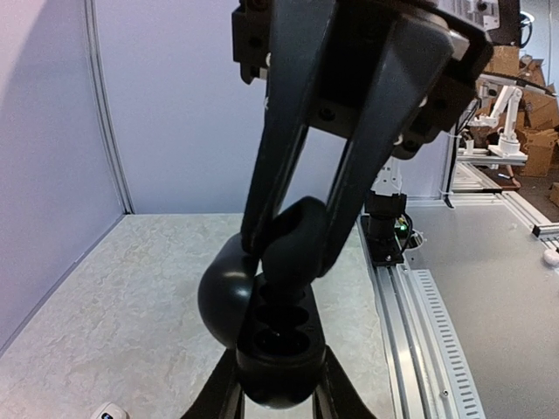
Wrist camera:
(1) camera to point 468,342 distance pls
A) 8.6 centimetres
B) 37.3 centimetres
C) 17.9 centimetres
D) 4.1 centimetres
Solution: B)
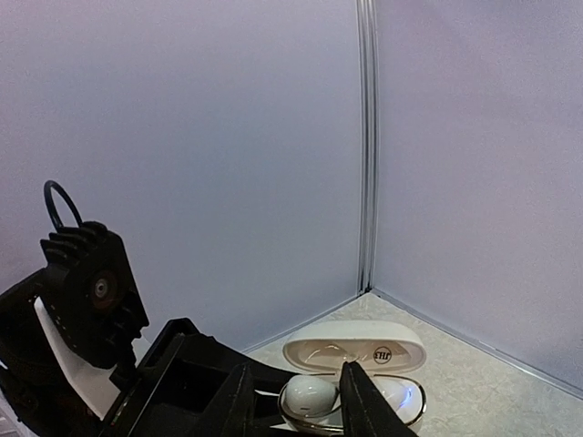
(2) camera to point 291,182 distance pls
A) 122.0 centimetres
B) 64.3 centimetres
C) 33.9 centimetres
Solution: B)
